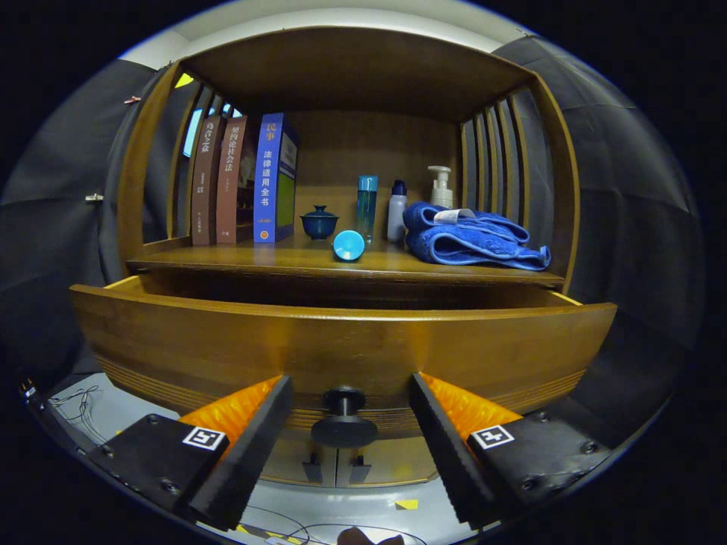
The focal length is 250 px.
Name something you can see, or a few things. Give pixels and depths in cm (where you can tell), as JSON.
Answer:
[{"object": "teal bottle", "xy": [366, 203], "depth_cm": 44.2}, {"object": "pump bottle", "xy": [441, 188], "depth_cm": 44.2}, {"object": "countertop", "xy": [285, 262], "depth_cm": 23.3}, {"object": "white-blue bottle", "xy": [397, 210]}, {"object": "folded blue towel", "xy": [470, 241], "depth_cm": 25.6}, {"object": "wooden drawer", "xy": [346, 345], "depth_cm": 12.3}]

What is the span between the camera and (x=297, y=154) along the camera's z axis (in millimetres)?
487

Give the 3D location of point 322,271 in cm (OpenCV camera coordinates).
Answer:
(-3.6, -0.1, 21.3)

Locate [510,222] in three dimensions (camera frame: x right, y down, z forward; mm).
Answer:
(194, -78, 281)

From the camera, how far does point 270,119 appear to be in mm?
323

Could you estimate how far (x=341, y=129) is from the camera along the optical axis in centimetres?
48.8

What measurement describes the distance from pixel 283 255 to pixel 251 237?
207 mm

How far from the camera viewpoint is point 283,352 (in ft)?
0.397

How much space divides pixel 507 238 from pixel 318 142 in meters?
0.464

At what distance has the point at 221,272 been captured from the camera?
20.5 cm

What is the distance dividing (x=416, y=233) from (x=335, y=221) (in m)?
0.191

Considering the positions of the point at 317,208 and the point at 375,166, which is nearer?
the point at 317,208

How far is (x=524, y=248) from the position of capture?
26.9 cm

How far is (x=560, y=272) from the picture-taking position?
23.7 centimetres

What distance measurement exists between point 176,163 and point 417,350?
41.1 cm

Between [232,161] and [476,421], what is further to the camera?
[232,161]

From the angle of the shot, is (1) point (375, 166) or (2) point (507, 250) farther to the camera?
(1) point (375, 166)

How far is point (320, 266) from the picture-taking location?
22.7 cm
